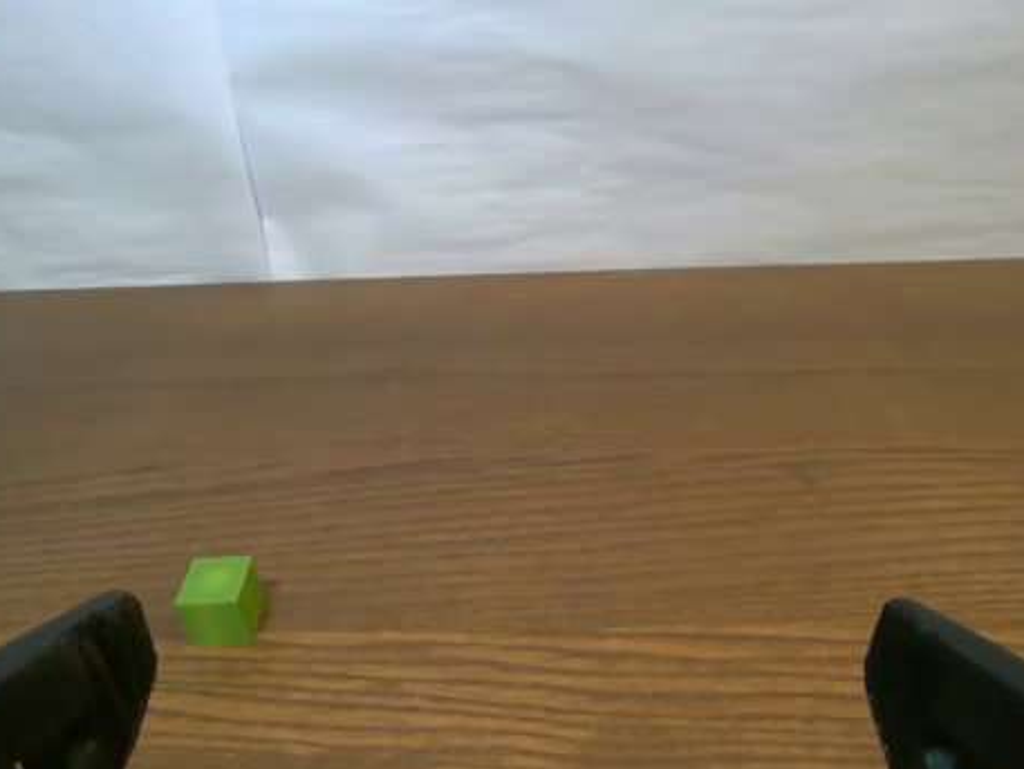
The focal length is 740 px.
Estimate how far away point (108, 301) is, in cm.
63.0
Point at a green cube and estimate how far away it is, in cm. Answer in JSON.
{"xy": [222, 593], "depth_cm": 30.9}
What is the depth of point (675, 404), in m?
0.456
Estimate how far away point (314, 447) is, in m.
0.438
